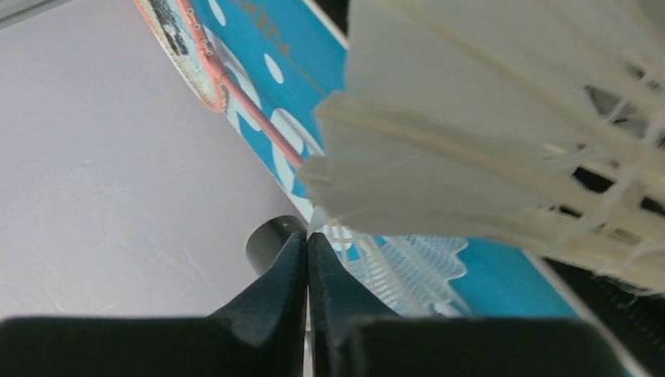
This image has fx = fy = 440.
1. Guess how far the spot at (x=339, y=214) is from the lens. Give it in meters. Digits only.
0.074
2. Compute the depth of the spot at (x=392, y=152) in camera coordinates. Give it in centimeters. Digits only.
6.4
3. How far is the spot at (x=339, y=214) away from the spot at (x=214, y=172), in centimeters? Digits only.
41.4
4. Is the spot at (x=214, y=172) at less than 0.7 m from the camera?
yes
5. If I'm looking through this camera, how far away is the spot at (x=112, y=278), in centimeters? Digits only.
43.2
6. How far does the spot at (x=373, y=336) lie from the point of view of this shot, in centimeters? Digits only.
3.3
